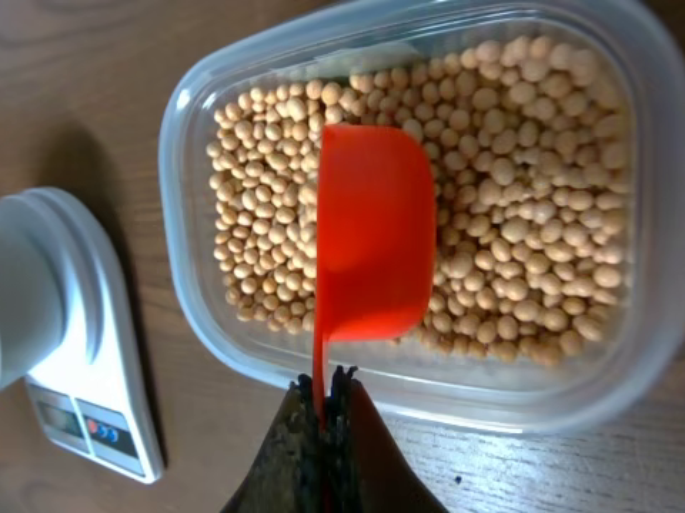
Query: Between point (97, 288) and point (592, 372), how far is it (cm)? Tell me briefly.
Result: Around 28.2 centimetres.
Query: How long would a straight line from point (600, 167) to point (296, 282) be (cm)? Tell me briefly.
Result: Around 10.2 centimetres.
Query: What's the distance between point (435, 274) and point (94, 490) (cm)? Tell me briefly.
Result: Around 41.5 centimetres, point to point.
Query: What's farther from the viewpoint: point (97, 288) or point (435, 274)? Answer in a sentence.
Result: It would be point (97, 288).
Query: What is the distance between the camera and point (94, 490) (cm)? Answer in a sentence.
Result: I'd say 40.5 centimetres.
Query: Say the depth of point (592, 372). Answer in cm. Tell me briefly.
Result: Approximately 11.8 centimetres.
Query: In this image, which is closer: point (528, 234) or point (296, 282)? Answer in a sentence.
Result: Point (528, 234) is in front.
